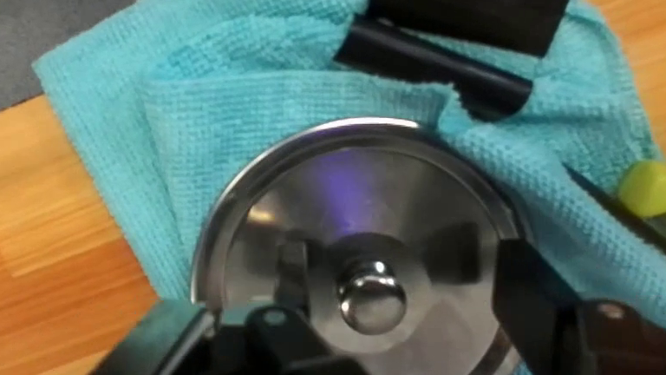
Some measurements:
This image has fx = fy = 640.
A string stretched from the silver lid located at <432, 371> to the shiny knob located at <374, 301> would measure 3 cm.
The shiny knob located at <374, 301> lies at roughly 18 cm from the camera.
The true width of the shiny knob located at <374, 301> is 2 cm.
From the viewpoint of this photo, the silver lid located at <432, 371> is 19 cm away.
